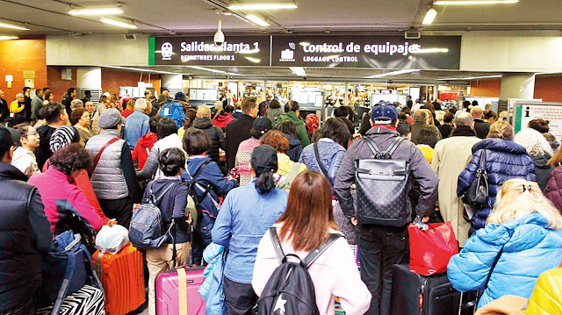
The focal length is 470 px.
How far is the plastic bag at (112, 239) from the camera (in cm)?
400.4
